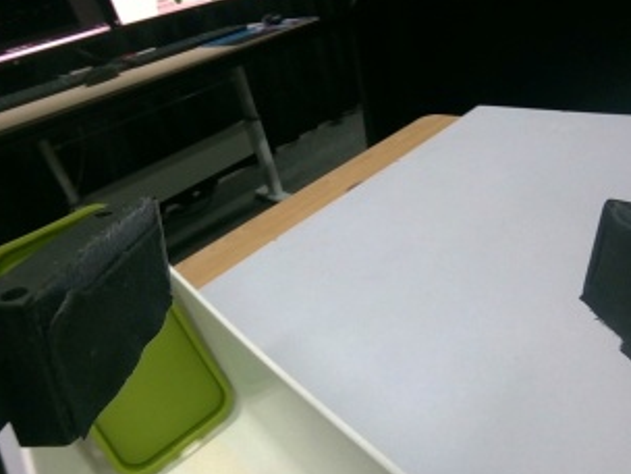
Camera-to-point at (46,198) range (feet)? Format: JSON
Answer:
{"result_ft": 5.8}
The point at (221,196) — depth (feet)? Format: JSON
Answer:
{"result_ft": 7.3}
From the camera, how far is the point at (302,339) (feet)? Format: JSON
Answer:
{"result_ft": 1.1}
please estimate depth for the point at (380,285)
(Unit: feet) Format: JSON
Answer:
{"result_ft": 1.2}
